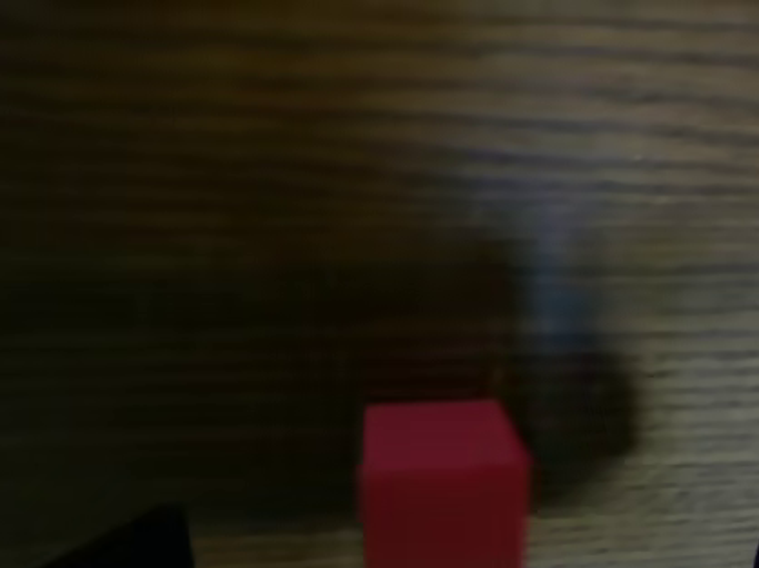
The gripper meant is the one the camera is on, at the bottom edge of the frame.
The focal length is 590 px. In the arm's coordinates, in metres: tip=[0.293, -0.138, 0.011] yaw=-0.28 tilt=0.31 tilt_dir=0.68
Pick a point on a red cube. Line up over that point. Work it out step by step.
Red cube: pixel (442, 503)
Where the gripper would land: (468, 545)
Error right in the image ≈ -0.005 m
Error up in the image ≈ 0.011 m
Image right, in the arm's axes = (cos(yaw), sin(yaw)) = (cos(-0.28), sin(-0.28)) = (0.961, -0.276)
Image up, in the arm's axes = (-sin(yaw), cos(yaw)) = (0.276, 0.961)
Move = error right × image right + error up × image up = -0.005 × (0.961, -0.276) + 0.011 × (0.276, 0.961) = (-0.002, 0.012) m
Goal = tip + move = (0.293, -0.138) + (-0.002, 0.012) = (0.291, -0.126) m
Distance to move = √((-0.002)² + 0.012²) = 0.012 m
Lined up to begin with (within 0.02 m)? 0.012 < 0.02, so yes
